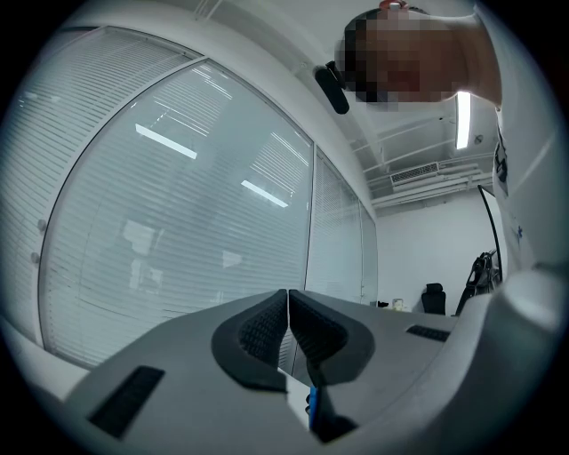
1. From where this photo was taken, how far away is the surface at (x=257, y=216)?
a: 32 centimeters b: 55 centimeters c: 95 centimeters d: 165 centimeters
b
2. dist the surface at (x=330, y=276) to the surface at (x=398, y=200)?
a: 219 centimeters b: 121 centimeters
a
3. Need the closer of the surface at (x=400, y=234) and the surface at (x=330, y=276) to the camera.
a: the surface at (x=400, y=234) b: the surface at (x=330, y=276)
b
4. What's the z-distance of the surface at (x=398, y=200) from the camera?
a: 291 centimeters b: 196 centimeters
b
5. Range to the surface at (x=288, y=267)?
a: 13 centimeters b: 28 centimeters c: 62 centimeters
c
